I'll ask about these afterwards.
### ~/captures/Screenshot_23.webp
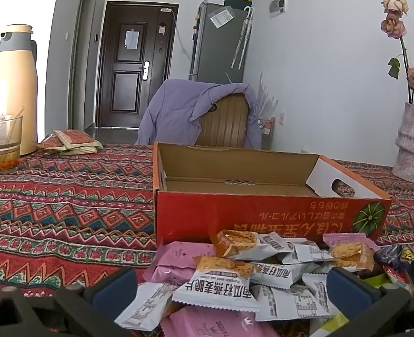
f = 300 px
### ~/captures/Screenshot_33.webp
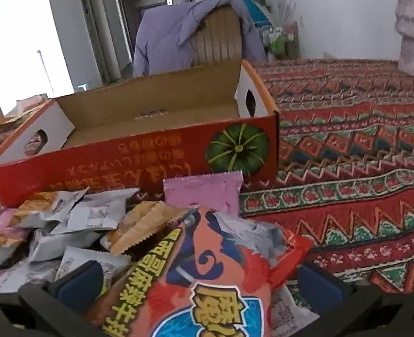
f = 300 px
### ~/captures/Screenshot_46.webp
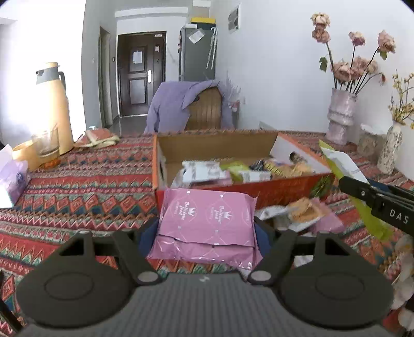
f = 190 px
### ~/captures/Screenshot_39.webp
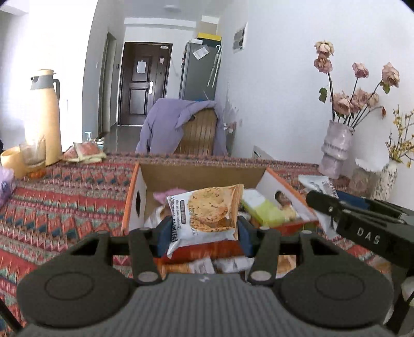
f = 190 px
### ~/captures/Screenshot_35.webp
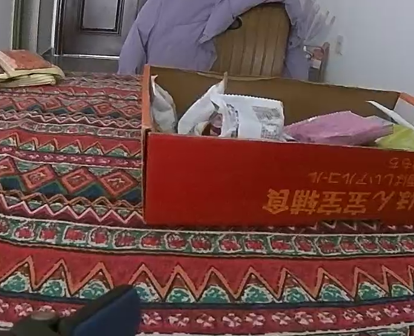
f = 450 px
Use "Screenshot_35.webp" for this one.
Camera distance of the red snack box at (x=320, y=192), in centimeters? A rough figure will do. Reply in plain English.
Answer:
It's 33 cm away.
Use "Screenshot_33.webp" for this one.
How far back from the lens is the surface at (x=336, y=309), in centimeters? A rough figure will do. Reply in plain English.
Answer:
Its depth is about 7 cm.
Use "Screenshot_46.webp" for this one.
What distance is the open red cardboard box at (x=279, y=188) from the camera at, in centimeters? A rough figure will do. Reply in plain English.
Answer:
Its depth is about 28 cm.
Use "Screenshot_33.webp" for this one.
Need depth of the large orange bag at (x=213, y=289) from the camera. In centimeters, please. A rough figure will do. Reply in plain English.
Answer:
About 13 cm from the camera.
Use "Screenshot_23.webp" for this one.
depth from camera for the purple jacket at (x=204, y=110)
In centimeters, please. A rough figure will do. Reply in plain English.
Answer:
Approximately 132 cm.
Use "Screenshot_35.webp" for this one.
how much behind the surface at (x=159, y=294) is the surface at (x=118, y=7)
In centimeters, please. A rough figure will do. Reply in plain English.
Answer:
Depth difference is 428 cm.
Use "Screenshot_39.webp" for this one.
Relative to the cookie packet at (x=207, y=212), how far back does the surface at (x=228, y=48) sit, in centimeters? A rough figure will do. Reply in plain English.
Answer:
The gap is 219 cm.
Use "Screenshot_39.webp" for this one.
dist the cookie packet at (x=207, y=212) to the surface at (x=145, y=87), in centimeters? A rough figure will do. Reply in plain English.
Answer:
It comes to 474 cm.
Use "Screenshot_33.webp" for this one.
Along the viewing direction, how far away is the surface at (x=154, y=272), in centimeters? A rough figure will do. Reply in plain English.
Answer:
Looks like 14 cm.
